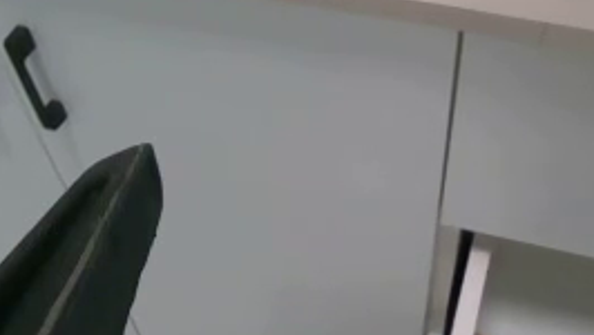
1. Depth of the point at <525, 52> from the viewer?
42.5 centimetres.
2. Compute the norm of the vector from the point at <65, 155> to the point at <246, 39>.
25.7 centimetres.
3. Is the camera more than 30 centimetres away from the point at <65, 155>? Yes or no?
Yes.
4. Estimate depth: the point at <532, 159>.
48.9 centimetres.
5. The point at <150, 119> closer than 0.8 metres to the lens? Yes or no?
Yes.
